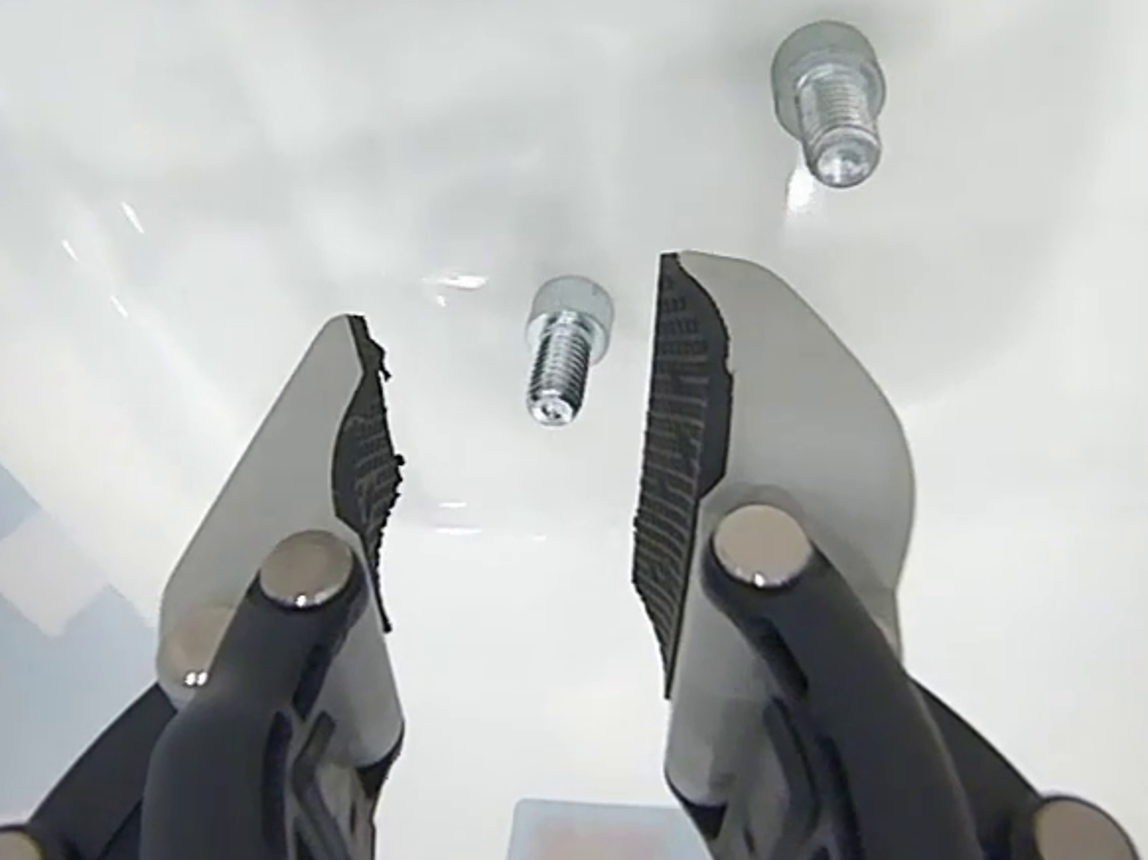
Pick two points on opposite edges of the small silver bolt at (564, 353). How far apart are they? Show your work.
Physical span ≈ 2.3 cm
Edges: (554, 427), (576, 277)
Apparent span = √((576 - 554)² + (427 - 277)²) = 152 px
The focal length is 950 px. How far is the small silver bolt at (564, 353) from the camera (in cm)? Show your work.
Distance from the camera = focal length · physical span / apparent span = 950 · 2.3 / 152 = 14.4 cm
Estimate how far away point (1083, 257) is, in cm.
12.5
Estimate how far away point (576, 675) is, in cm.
22.5
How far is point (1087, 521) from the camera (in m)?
0.163
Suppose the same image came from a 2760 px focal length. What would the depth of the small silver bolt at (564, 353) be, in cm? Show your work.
Distance from the camera = focal length · physical span / apparent span = 2760 · 2.3 / 152 = 41.8 cm
